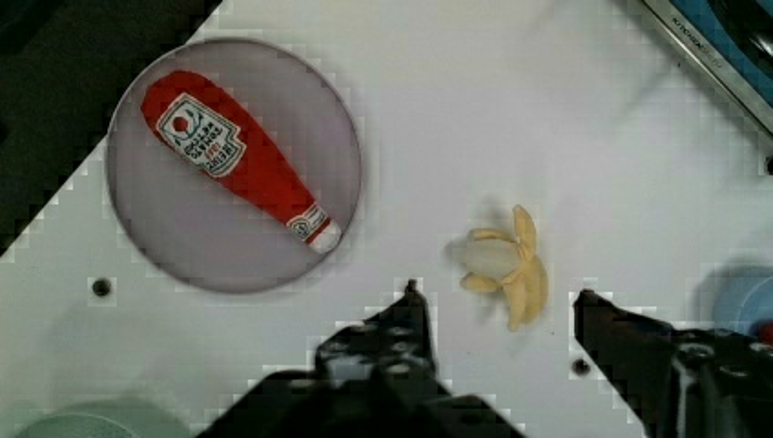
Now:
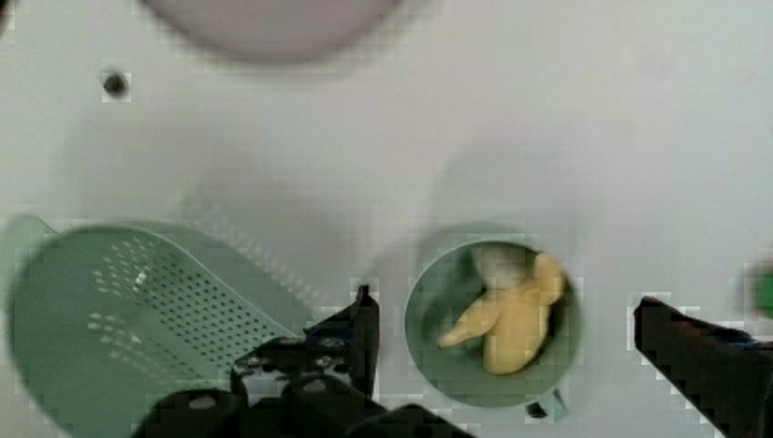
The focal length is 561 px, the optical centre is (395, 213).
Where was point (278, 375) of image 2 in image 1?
on the gripper
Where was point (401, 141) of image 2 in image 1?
out of view
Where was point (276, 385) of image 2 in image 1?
on the gripper
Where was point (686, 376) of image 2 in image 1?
on the gripper
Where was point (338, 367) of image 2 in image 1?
on the gripper
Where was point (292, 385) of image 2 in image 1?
on the gripper
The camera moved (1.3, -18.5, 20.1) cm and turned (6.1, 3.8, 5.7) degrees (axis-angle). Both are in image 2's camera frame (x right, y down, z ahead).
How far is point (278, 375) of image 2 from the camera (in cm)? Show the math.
Same point in image 1: it moves with the camera, so can't triangulate
Estimated depth ≈ 10.9 cm
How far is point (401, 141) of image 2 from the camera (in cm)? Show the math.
Same point in image 1: out of view, so can't triangulate
Estimated depth ≈ 38.4 cm
